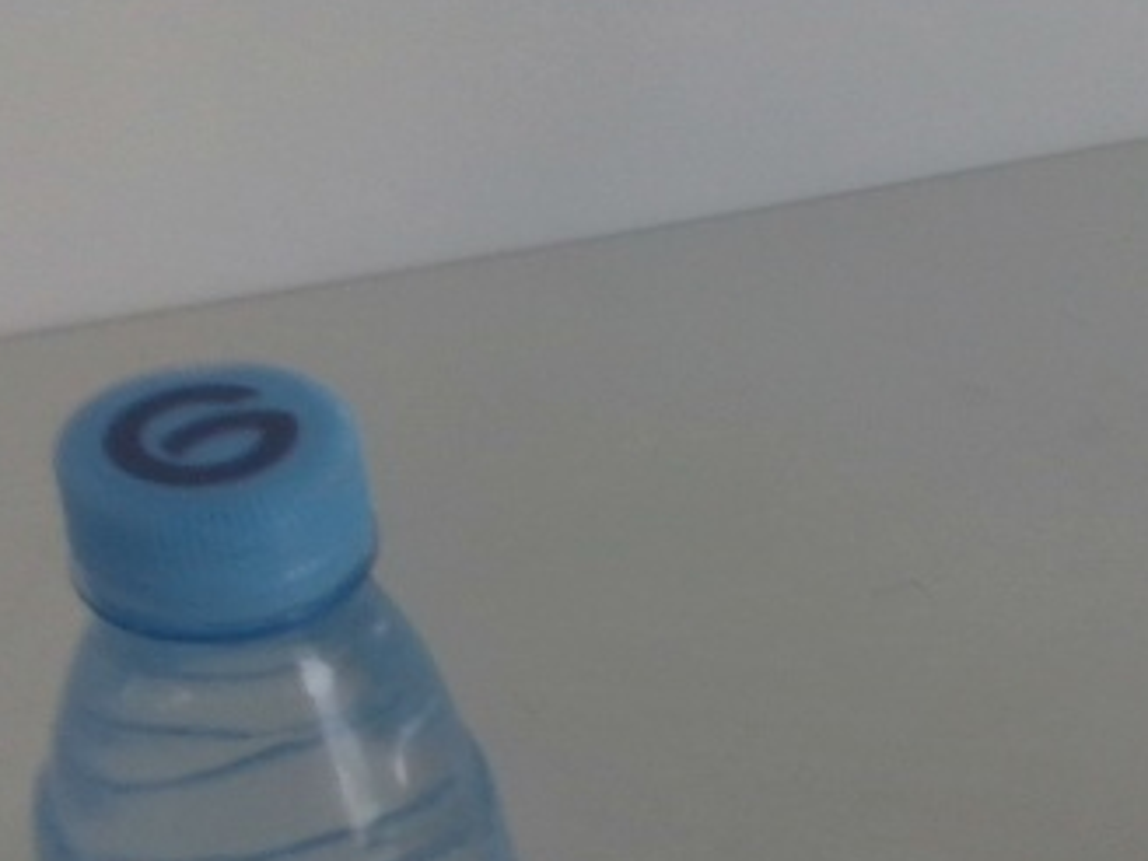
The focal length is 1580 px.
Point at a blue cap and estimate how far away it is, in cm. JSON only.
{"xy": [204, 456], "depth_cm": 15.5}
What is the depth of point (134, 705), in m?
0.172
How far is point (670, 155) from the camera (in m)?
0.569
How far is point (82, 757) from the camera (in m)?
0.183
